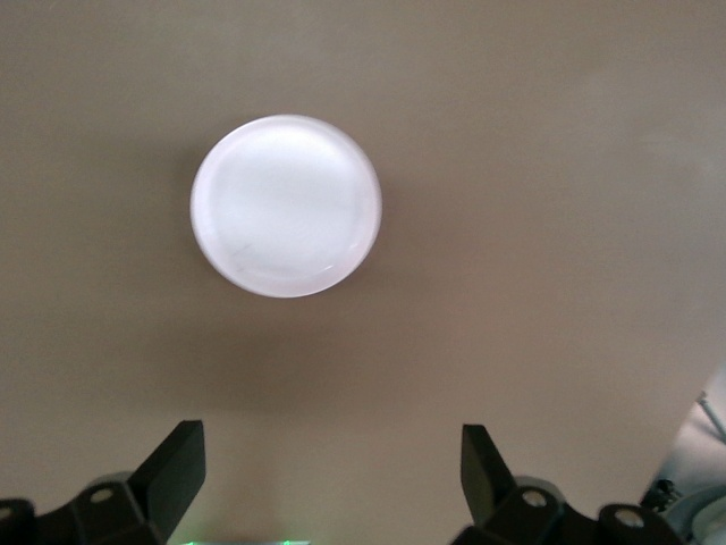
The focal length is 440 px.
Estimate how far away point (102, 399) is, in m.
0.49
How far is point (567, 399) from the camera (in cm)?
63.0
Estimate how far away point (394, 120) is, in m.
0.45
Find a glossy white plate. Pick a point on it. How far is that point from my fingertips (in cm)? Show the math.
Where the fingertips would meet: pixel (336, 434), depth: about 16.4 cm
Glossy white plate: pixel (286, 193), depth: about 44.9 cm
Ahead = object depth - fingertip depth = 44.9 - 16.4 = 28.5 cm
Right of the fingertips: about -7.0 cm
Down from the fingertips: about -14.2 cm
Total distance = sqrt(ahead^2 + right^2 + down^2) = sqrt(28.5^2 + (-7.0)^2 + (-14.2)^2) = 32.6 cm
